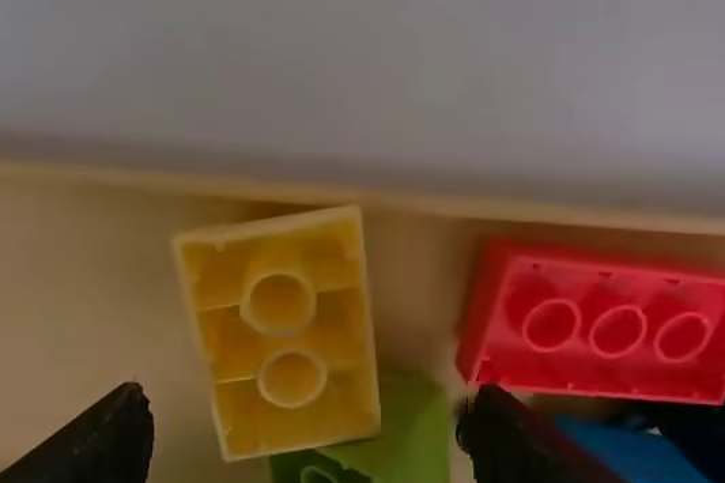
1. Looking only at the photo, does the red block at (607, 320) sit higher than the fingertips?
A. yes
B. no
A
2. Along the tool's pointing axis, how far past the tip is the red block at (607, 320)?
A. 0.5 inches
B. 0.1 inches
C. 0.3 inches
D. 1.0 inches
D
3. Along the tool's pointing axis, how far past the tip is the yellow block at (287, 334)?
0.3 inches
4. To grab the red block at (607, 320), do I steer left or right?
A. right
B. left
A
